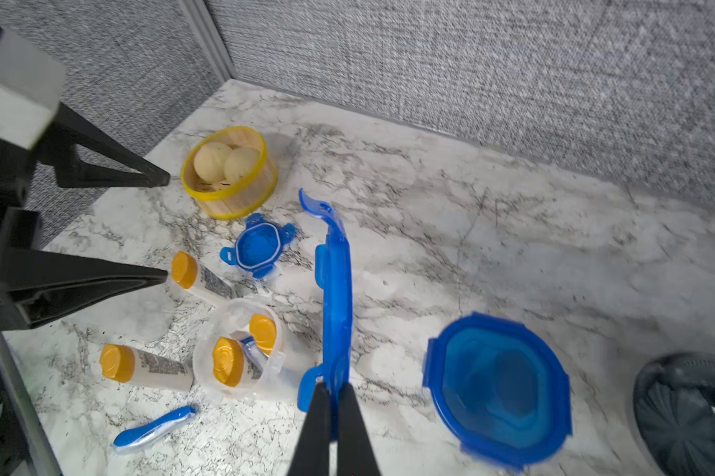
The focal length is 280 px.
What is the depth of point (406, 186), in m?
0.471
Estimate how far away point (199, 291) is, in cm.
35.0
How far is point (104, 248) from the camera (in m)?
0.555
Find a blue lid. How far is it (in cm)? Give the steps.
Position in the image: (496, 379)
Endpoints: (446, 425), (554, 355)
Span in the image = sqrt((554 - 446)**2 + (425 - 355)**2) = 129 px
True span ~ 8.5 cm
Distance from the camera = focal length * true span / span in the image = 280 * 8.5 / 129 = 18.4 cm
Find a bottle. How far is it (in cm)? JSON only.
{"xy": [134, 367], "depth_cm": 29.9}
